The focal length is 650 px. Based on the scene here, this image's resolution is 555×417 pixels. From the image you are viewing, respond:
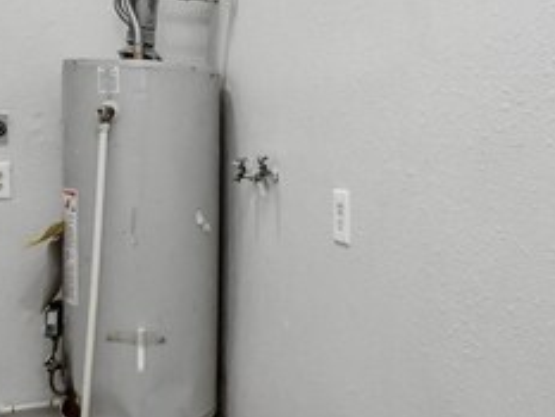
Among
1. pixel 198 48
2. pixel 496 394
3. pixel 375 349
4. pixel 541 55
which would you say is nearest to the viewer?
pixel 541 55

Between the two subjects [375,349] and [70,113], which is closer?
[375,349]

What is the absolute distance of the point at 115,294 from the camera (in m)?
1.99

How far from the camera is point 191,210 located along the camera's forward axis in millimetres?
2008

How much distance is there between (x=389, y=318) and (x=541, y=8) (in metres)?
0.68

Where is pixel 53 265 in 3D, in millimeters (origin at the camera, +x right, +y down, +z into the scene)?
(-742, 175, 2317)

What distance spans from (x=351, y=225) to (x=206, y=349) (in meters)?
0.89

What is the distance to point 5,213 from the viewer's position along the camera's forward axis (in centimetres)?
225

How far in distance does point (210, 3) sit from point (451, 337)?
5.19ft

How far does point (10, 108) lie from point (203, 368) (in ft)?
3.46

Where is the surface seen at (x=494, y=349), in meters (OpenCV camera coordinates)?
(0.34, 0.22, 1.02)

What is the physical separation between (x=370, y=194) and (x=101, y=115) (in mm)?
913

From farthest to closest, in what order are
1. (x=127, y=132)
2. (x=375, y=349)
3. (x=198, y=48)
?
(x=198, y=48) > (x=127, y=132) > (x=375, y=349)

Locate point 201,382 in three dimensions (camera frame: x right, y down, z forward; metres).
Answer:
(-0.22, 0.52, 2.13)

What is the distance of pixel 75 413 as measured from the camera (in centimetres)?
213

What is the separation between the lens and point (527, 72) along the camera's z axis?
0.89 metres

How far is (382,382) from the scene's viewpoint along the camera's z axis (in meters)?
1.34

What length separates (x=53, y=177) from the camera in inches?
89.6

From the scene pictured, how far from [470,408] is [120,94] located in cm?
131

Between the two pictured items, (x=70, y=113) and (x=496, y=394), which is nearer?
(x=496, y=394)

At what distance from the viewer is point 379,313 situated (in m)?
1.33

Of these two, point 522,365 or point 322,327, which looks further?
point 322,327

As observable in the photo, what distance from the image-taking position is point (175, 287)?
2017 mm
